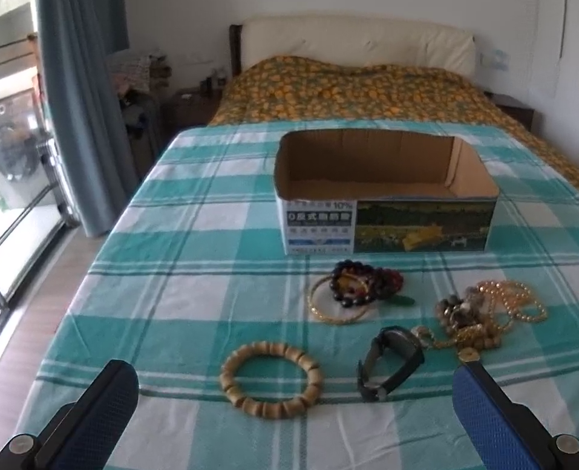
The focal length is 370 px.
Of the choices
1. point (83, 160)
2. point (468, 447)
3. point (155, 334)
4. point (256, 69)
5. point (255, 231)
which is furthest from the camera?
point (256, 69)

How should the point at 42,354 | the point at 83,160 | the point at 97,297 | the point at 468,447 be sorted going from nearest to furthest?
the point at 468,447 < the point at 97,297 < the point at 42,354 < the point at 83,160

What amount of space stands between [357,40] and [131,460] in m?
2.546

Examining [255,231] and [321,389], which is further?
[255,231]

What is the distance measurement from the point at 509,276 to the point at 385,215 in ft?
0.601

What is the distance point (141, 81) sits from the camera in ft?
7.086

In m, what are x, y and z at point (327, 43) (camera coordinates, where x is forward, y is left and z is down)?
(2.245, -0.243, -1.277)

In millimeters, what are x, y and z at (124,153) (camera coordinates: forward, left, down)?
(1965, 940, -474)

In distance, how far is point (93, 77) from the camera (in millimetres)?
1641

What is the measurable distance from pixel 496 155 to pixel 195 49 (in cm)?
235.7

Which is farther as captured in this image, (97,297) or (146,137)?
(146,137)

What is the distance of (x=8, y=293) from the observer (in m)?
1.458

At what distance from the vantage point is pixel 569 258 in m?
0.438

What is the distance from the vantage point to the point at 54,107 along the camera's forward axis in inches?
58.62

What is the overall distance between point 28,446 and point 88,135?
192.7 centimetres

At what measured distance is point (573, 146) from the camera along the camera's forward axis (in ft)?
6.745

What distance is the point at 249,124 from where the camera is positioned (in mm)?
928

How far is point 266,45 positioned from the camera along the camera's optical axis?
2.270 meters

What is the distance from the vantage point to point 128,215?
57.5 cm

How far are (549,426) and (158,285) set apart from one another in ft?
1.481

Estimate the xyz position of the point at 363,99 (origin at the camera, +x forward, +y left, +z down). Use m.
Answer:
(2.098, -0.439, -0.811)

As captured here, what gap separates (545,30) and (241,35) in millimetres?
2340
